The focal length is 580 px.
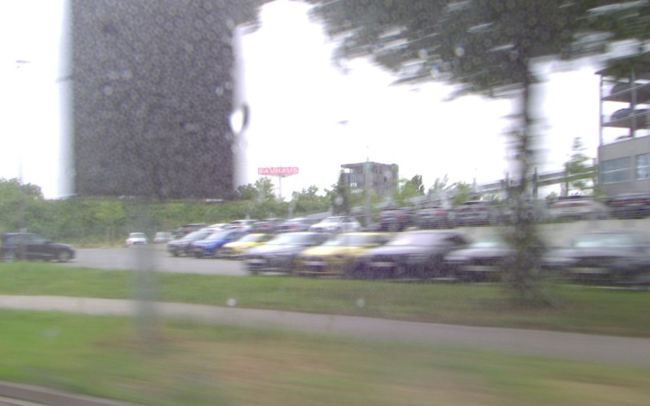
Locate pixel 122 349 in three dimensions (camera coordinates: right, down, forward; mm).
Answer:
(-2596, 1815, 7381)

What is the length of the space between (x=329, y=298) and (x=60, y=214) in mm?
66836

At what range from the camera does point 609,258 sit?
12008mm

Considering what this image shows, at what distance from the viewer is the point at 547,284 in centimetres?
1033

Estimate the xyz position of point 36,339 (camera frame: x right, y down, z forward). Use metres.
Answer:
(-4.16, 1.91, 8.34)

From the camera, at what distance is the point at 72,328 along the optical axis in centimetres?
924

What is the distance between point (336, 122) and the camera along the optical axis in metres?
15.4

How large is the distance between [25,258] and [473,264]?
19.8 m

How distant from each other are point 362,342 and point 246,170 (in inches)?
116

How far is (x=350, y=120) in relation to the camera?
50.0ft

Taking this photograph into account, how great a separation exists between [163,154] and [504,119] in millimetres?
6241

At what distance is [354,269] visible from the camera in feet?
54.7

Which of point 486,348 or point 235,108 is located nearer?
point 486,348

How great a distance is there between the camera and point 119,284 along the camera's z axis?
1615 cm

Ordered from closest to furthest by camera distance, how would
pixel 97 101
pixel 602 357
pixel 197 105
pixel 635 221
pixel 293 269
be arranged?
pixel 602 357 < pixel 97 101 < pixel 197 105 < pixel 293 269 < pixel 635 221

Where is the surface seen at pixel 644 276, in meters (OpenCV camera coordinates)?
(7.12, 1.57, 12.60)

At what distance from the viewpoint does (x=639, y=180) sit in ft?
234

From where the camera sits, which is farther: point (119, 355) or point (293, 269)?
point (293, 269)

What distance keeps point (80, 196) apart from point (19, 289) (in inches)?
441

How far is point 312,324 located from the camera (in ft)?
31.8

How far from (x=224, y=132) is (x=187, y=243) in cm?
2899

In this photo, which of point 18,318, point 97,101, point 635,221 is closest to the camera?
point 97,101

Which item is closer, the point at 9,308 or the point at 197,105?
the point at 197,105
